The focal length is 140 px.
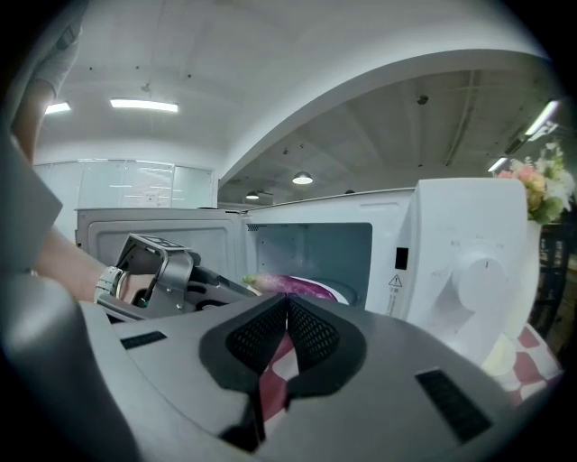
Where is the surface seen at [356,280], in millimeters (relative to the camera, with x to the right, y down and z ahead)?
(204, 156, 377)

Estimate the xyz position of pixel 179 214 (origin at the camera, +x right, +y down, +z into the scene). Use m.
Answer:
(-0.212, -0.029, 0.220)

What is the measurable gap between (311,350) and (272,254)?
1.136 ft

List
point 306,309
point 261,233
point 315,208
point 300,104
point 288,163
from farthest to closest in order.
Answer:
point 288,163 > point 300,104 > point 261,233 > point 315,208 > point 306,309

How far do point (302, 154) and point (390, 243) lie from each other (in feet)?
12.880

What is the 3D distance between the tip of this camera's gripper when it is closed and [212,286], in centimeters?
8.7

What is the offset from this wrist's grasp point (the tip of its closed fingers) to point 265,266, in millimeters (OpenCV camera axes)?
(-64, 57, 281)

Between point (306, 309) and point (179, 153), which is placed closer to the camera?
point (306, 309)

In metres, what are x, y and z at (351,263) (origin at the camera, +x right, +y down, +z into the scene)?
(0.190, 0.105, 0.395)

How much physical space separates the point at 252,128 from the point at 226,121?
1.176 m

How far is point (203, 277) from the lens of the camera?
146 millimetres

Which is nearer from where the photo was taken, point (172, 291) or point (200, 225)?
point (172, 291)

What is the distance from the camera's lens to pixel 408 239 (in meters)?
0.109

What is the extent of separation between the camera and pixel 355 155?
11.227 ft

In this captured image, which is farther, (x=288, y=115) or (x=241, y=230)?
(x=288, y=115)

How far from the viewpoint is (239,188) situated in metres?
5.031

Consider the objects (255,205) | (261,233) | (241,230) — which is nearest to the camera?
(241,230)

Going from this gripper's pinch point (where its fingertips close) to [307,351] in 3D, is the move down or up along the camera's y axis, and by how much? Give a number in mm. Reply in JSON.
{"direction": "down", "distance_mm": 31}

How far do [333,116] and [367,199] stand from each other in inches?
122.94

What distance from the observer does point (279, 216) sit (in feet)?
0.792

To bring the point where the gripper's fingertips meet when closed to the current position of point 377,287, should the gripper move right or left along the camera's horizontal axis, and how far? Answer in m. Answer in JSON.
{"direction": "right", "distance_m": 0.106}

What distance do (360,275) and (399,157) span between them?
455.0 centimetres

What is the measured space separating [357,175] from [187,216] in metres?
5.387

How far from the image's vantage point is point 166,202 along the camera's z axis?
232.3cm

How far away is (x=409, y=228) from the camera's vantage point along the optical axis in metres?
0.108

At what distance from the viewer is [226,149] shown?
269.4 centimetres

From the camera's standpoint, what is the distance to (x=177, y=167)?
2329mm
